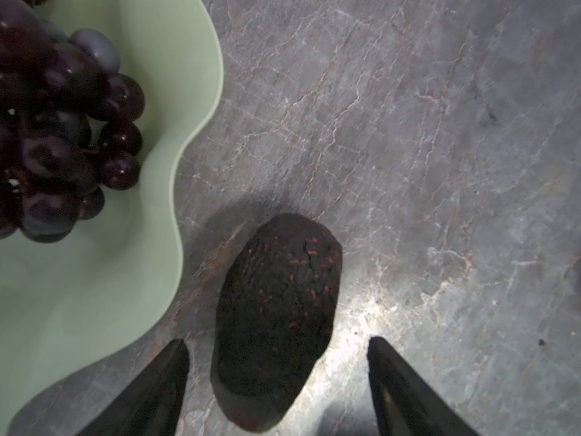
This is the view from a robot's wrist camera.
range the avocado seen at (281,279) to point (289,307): 1.0 centimeters
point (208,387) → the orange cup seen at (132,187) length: not in the image
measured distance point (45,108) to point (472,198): 21.2 centimeters
